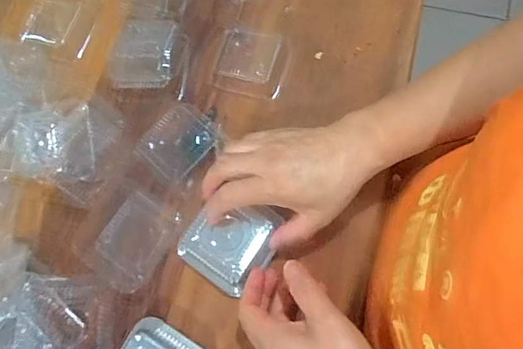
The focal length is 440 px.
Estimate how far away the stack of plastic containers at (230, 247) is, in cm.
41.5
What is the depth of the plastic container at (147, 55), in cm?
50.6
